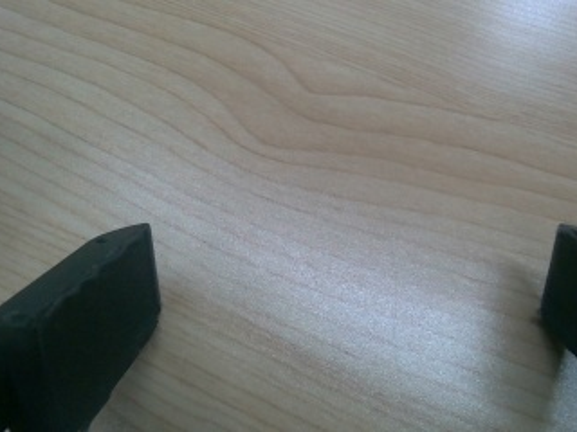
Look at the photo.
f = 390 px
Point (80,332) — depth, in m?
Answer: approx. 0.066 m
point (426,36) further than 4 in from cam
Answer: yep
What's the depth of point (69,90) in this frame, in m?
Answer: approx. 0.145 m
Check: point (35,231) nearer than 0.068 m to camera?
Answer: nope
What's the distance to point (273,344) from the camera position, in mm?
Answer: approx. 100 mm
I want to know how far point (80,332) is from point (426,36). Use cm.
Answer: approx. 14.8 cm
